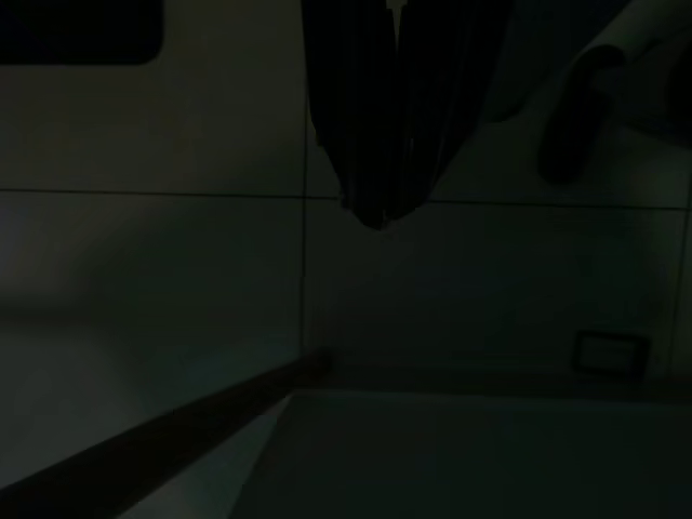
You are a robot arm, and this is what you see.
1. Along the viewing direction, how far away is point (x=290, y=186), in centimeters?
Point (x=290, y=186) sits about 66.4 cm away.
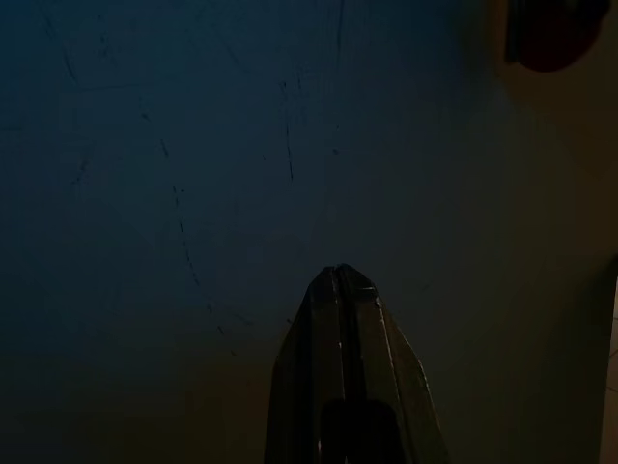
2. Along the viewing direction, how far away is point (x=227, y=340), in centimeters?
Point (x=227, y=340) sits about 15.6 cm away.
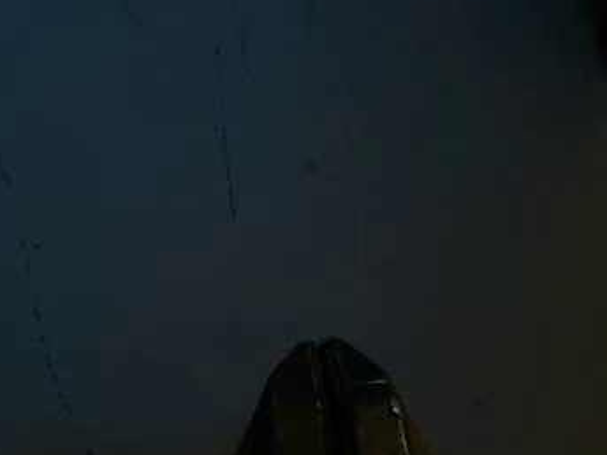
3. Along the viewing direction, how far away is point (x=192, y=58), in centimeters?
Point (x=192, y=58) sits about 15.0 cm away.
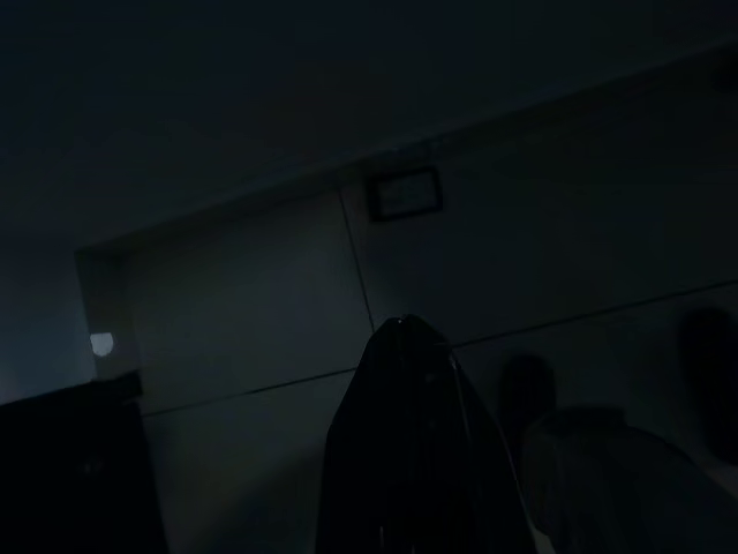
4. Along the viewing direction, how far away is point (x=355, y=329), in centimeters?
Point (x=355, y=329) sits about 65.9 cm away.
